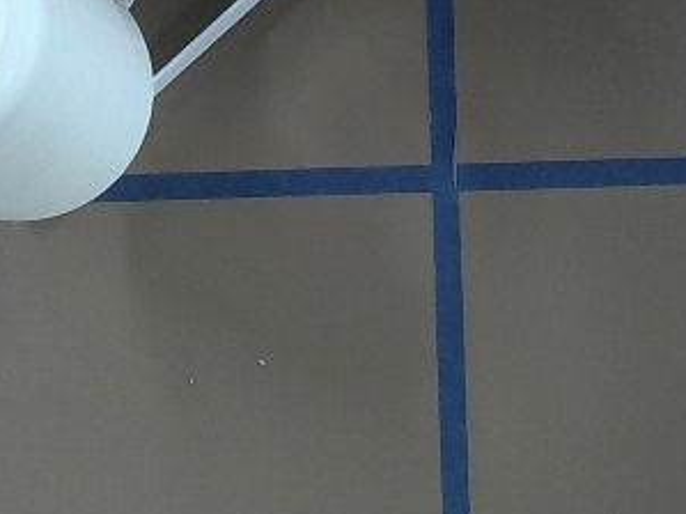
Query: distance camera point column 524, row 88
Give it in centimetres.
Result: I'd say 38 centimetres.
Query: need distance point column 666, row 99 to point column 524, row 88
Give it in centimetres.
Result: The distance is about 5 centimetres.
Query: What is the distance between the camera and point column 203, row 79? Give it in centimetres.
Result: Around 38 centimetres.
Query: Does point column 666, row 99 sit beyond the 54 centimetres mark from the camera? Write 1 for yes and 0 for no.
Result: 0
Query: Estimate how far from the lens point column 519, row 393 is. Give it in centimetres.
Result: About 38 centimetres.
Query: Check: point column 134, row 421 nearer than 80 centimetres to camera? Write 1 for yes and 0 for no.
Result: 1
